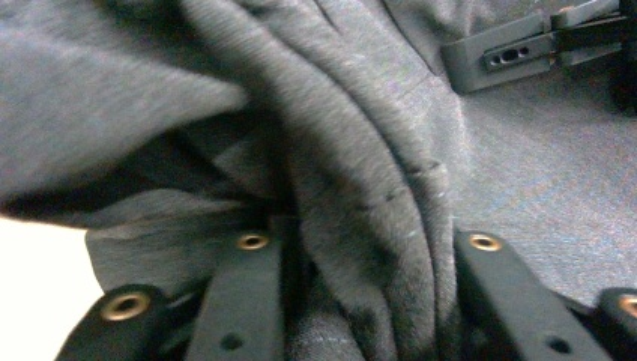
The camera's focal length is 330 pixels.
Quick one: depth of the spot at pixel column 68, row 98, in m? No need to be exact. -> 0.06 metres
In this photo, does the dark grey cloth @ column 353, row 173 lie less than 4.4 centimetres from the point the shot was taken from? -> no
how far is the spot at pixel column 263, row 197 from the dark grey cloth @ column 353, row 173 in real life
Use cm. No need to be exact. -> 3 centimetres
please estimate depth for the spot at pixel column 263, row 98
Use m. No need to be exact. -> 0.07 metres
